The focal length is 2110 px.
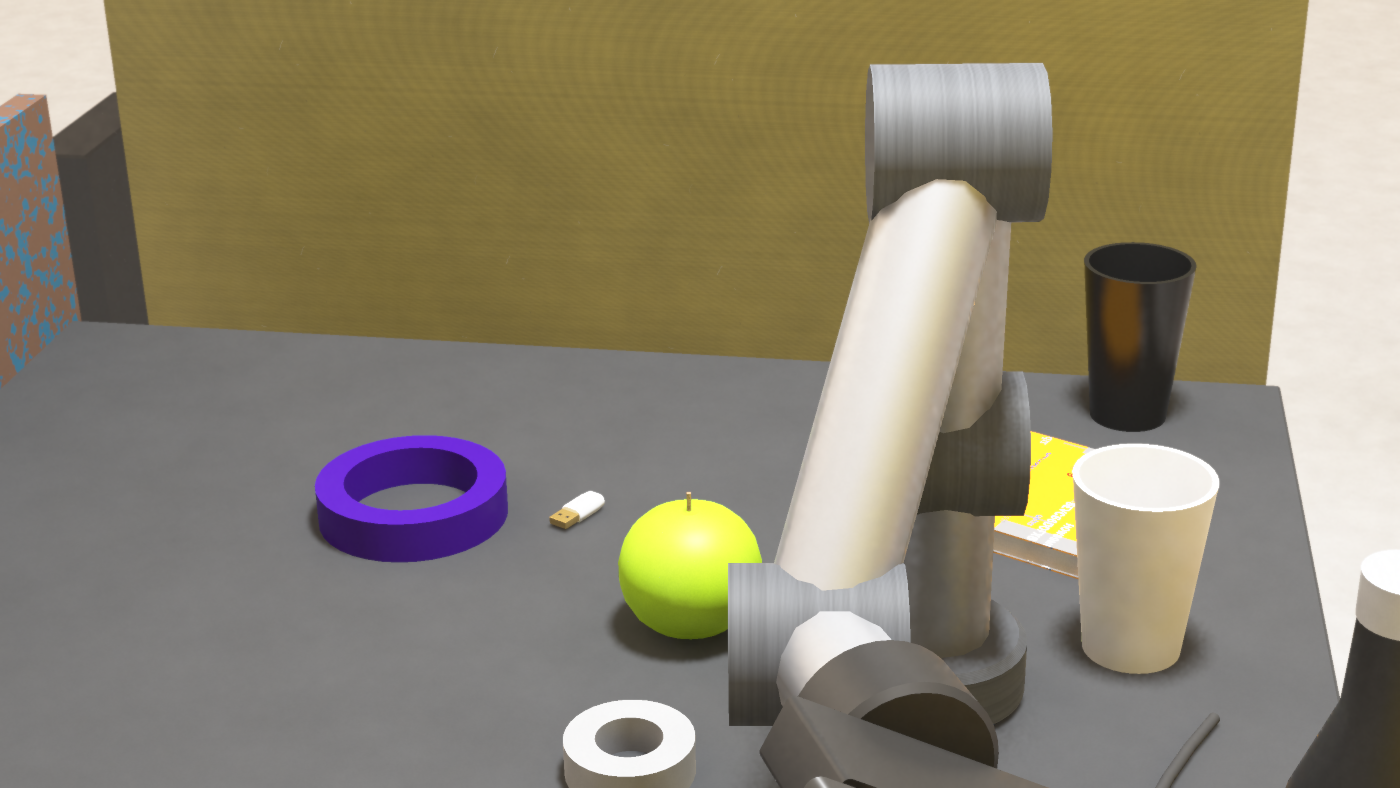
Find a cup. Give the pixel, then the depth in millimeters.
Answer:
(1139,551), 1016 millimeters

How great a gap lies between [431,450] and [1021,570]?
1.148ft

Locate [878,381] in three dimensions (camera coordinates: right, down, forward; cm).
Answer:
(7.4, -0.5, 87.7)

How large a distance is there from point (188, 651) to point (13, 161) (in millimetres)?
445

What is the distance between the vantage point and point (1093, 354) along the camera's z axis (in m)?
1.287

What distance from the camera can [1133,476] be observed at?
3.506 feet

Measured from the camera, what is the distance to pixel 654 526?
1.067 m

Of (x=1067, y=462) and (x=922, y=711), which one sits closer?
(x=922, y=711)

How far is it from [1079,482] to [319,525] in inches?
17.14

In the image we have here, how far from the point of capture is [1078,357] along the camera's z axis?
1.536 m

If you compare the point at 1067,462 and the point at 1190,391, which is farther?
the point at 1190,391

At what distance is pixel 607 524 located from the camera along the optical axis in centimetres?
120.1

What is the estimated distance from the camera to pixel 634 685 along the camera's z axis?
1053 mm

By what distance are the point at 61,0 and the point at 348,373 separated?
4.318 metres

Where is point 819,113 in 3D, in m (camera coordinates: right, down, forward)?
(0.084, -0.198, 1.488)

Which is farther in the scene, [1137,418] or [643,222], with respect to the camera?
[643,222]

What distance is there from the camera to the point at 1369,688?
27.46 inches

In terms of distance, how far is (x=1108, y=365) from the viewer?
4.195ft
